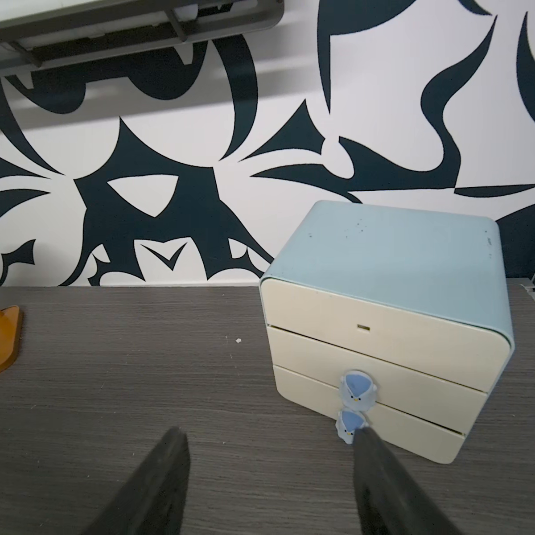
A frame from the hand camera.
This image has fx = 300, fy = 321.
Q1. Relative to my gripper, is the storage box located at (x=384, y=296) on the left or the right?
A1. Right.

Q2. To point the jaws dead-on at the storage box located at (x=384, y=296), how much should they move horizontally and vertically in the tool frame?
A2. Right by 7.4 centimeters; down by 2.1 centimeters.

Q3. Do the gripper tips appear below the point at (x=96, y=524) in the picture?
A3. No.

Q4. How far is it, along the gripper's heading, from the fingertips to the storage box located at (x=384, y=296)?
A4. 11.7 centimeters.

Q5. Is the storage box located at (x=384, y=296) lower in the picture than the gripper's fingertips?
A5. No.

